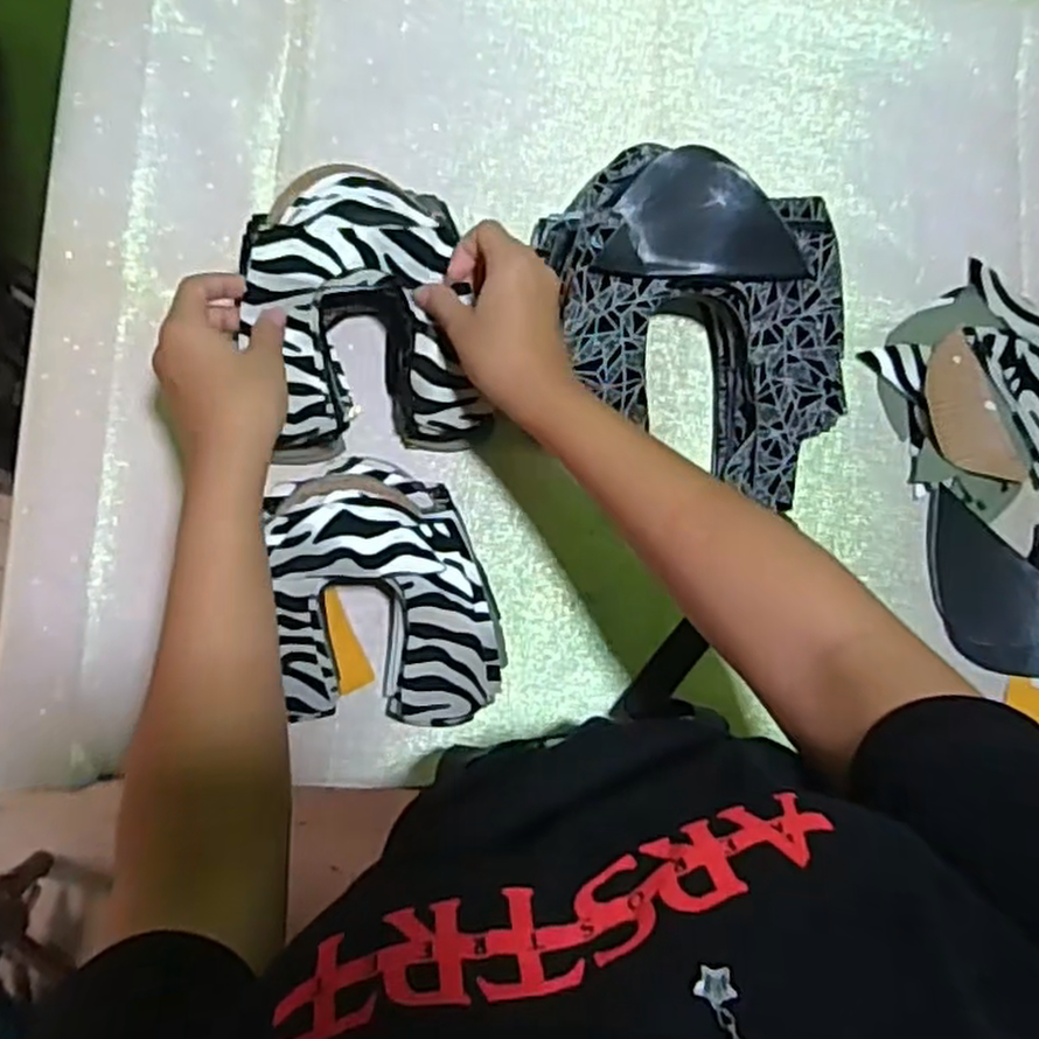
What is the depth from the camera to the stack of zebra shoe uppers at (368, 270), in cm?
55.1
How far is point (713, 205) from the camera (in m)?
0.518
